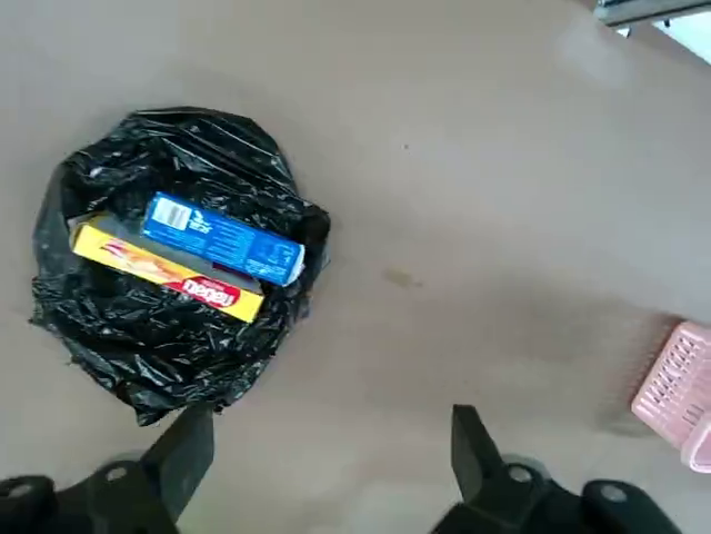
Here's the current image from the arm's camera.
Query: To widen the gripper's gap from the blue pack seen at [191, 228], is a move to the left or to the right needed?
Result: right
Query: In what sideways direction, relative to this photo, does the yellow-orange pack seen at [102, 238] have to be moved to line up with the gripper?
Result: right
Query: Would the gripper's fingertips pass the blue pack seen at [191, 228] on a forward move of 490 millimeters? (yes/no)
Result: yes
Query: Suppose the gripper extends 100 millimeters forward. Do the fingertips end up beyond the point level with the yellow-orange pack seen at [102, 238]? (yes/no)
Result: no
